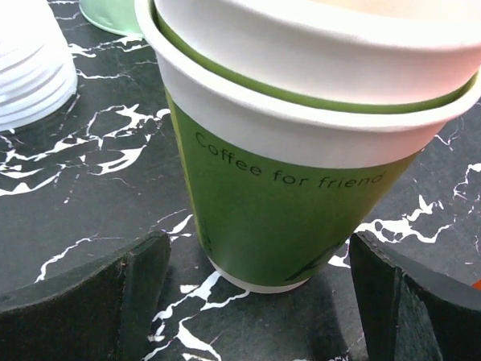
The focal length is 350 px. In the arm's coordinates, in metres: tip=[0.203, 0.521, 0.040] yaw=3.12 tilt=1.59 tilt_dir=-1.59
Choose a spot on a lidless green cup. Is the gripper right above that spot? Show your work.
Lidless green cup: pixel (294, 165)
Where the gripper would land: (252, 262)
Offset right in the picture ≈ 0.002 m
Offset up in the picture ≈ -0.030 m, ignoring height (the point only appears above the landing spot because of the viewpoint)
Picture right, in the arm's axes = (cos(yaw), sin(yaw)) = (cos(3.12), sin(3.12)) = (-1.000, 0.022)
Picture up, in the arm's axes = (-sin(yaw), cos(yaw)) = (-0.022, -1.000)
Move = offset right × picture right + offset up × picture up = 0.002 × (-1.000, 0.022) + (-0.030) × (-0.022, -1.000) = (-0.001, 0.030) m
Target = tip + move = (0.203, 0.521) + (-0.001, 0.030) = (0.202, 0.551) m
Length of the move = √((-0.001)² + 0.030²) = 0.030 m
Lined up (within 0.02 m)? 0.030 ≥ 0.02, so no
